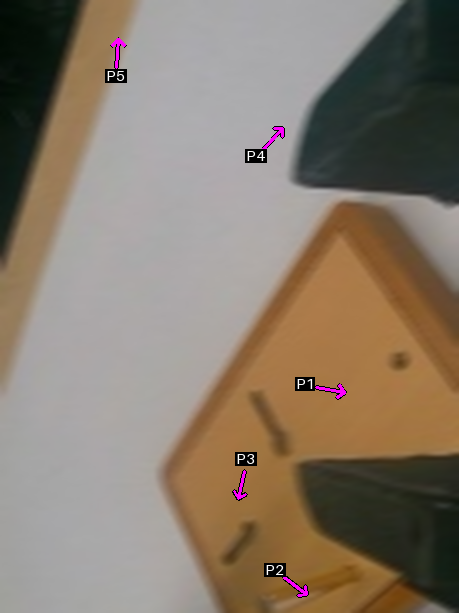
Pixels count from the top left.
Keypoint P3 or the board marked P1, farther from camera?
keypoint P3
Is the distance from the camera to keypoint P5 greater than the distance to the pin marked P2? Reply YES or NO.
YES
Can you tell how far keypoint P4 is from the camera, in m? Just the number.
0.312
